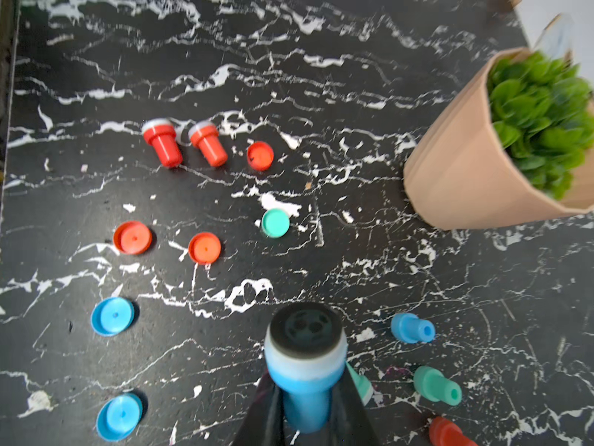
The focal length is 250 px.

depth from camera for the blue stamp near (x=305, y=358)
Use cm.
Roughly 7.1 centimeters.
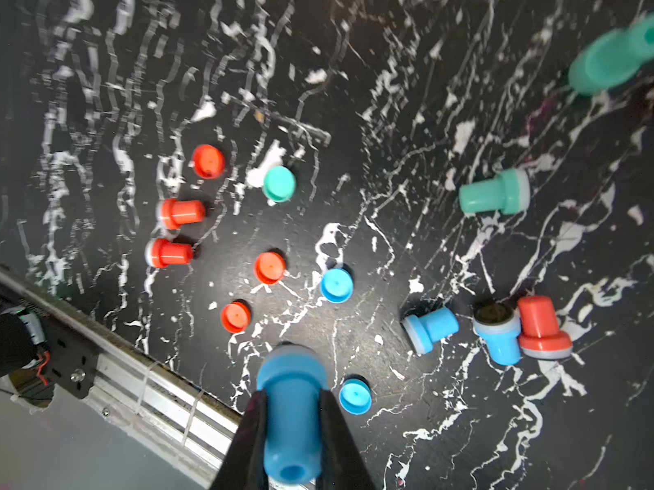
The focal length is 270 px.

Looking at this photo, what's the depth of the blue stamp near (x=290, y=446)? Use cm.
About 7.2 centimeters.
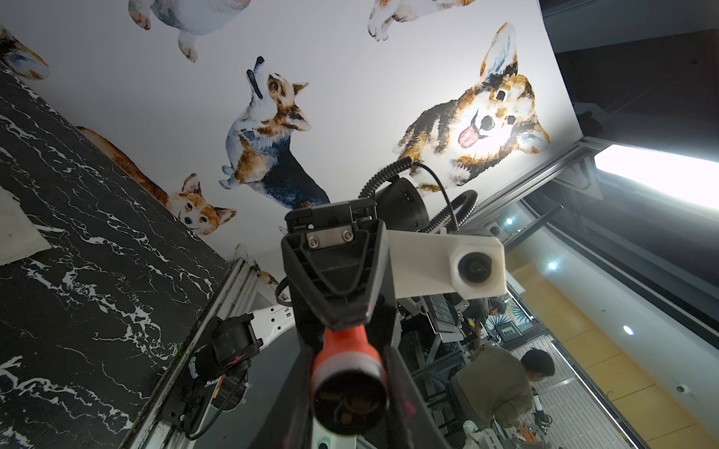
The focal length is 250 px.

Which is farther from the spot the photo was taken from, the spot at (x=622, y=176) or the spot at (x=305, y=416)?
The spot at (x=622, y=176) is more distant.
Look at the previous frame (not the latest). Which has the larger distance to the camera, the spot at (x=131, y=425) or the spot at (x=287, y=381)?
The spot at (x=131, y=425) is more distant.
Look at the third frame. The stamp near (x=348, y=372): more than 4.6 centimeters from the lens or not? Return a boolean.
true
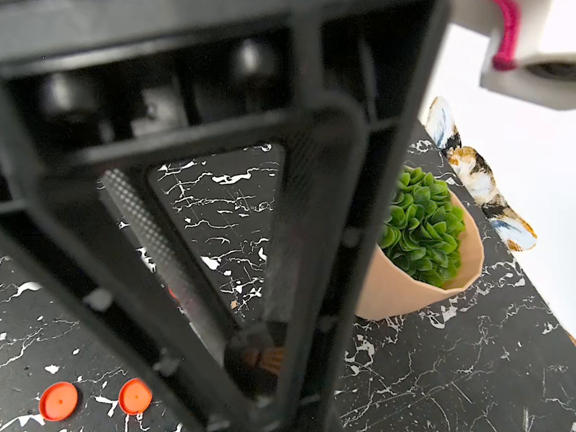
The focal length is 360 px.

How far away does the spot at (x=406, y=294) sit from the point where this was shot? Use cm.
The spot at (x=406, y=294) sits about 32.8 centimeters away.
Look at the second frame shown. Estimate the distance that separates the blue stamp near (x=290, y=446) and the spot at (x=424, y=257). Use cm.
Close to 17.0 centimeters.
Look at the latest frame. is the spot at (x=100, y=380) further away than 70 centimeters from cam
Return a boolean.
false
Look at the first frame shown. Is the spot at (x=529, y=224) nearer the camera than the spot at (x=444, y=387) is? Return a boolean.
false
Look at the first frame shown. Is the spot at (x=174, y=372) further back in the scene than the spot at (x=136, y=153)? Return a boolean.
false
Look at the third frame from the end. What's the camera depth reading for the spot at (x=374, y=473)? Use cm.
Close to 24.7 centimeters.
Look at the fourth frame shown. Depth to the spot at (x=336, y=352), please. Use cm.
Somewhere near 6.1 centimeters.
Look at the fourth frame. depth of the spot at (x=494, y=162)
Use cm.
Depth: 59.0 centimeters.
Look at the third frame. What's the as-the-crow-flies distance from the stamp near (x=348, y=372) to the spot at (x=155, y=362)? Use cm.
approx 52.4 centimeters
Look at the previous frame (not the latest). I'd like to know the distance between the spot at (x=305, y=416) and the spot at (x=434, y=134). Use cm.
The distance is about 61.7 centimeters.
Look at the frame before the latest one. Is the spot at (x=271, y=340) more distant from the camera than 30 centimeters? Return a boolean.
true
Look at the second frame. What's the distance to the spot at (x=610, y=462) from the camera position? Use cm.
It's roughly 21.4 centimeters from the lens.
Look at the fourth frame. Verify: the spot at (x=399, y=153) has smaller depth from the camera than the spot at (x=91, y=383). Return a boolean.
true
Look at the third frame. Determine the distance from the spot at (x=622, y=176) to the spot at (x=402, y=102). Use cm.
Just about 44.2 centimeters.
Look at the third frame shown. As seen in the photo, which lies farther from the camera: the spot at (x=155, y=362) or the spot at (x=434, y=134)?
That would be the spot at (x=434, y=134).
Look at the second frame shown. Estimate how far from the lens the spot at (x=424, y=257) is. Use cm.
21.5 centimeters, roughly.
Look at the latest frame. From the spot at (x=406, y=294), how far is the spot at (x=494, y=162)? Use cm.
38.0 centimeters or so.
